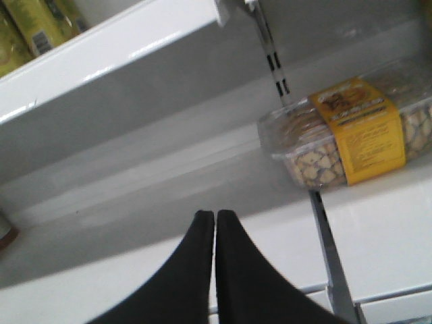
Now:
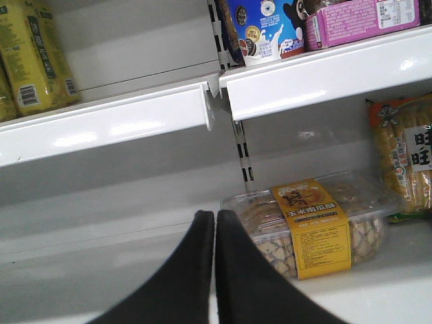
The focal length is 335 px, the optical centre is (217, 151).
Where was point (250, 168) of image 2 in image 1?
[284, 80]
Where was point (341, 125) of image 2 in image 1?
[384, 10]
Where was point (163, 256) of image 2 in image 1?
[210, 182]
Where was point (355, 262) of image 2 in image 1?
[410, 157]
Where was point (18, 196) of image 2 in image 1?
[65, 147]
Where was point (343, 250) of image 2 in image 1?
[395, 146]
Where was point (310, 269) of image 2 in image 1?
[359, 173]
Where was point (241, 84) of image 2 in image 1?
out of view
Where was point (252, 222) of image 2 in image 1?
[291, 135]
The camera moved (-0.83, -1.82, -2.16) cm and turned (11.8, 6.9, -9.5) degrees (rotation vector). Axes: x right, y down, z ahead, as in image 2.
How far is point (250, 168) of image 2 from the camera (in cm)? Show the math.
Same point in image 1: (284, 80)
Lens distortion: small
Corrected for the turn = (284, 80) rotated by (-11.8, -6.9, 9.5) degrees = (247, 159)
Disparity in y = 159 - 168 = -9 px, too small to triangulate
Depth: about 63.8 cm
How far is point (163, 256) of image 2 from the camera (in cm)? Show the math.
Same point in image 1: (210, 182)
Lens distortion: small
Corrected for the turn = (210, 182) rotated by (-11.8, -6.9, 9.5) degrees = (157, 249)
Disparity in y = 249 - 256 = -7 px, too small to triangulate
Depth: about 60.8 cm
